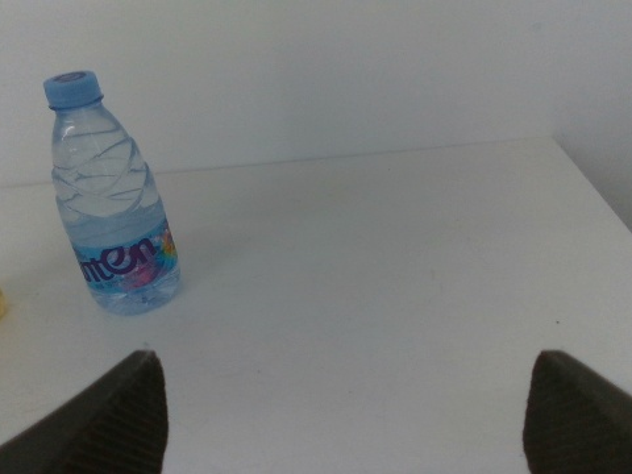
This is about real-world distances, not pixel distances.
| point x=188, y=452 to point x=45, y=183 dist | 447 mm |
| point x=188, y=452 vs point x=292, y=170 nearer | point x=188, y=452 |
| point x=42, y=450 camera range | 79 mm |
